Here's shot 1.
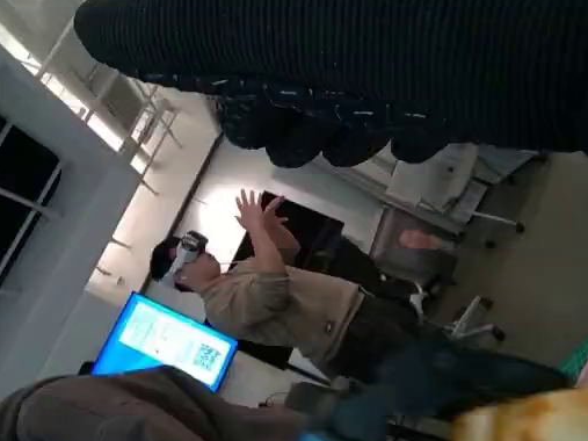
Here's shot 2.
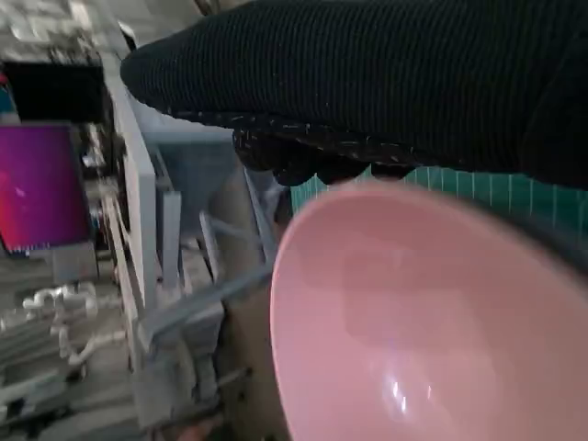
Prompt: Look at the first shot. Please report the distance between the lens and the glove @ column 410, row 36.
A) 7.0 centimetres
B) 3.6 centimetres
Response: A

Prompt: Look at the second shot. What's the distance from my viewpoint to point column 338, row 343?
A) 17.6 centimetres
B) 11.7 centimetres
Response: A

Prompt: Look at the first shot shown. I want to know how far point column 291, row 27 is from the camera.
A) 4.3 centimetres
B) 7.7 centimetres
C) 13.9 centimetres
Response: B

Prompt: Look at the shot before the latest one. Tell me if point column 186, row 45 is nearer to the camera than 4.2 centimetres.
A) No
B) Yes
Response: A

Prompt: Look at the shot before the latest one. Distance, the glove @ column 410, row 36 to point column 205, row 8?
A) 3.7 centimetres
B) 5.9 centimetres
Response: A

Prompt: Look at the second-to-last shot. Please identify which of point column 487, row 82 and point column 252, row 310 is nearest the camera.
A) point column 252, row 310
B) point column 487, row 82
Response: B

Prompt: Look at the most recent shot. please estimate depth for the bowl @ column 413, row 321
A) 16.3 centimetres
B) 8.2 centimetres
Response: A

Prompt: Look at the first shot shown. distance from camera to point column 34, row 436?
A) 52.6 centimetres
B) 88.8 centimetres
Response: A

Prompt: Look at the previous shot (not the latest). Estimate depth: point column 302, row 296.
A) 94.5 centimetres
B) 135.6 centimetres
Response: B

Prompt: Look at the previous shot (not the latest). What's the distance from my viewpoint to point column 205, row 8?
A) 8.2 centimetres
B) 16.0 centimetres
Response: A

